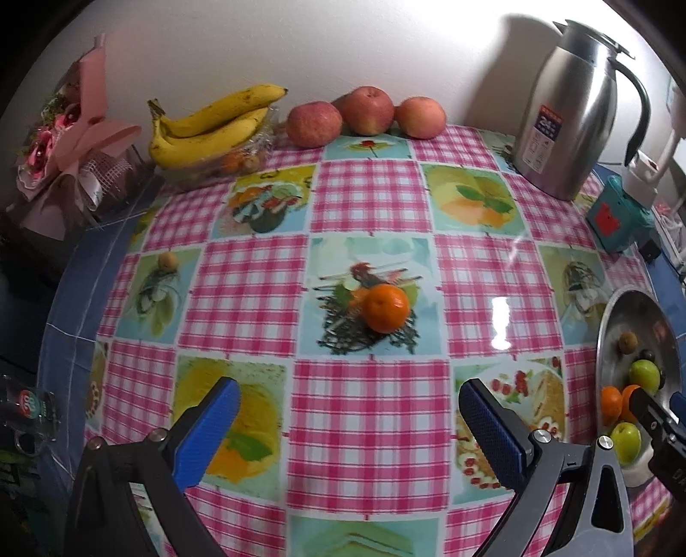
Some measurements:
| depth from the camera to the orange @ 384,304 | 18.6 cm |
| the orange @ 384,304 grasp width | 3.4 cm |
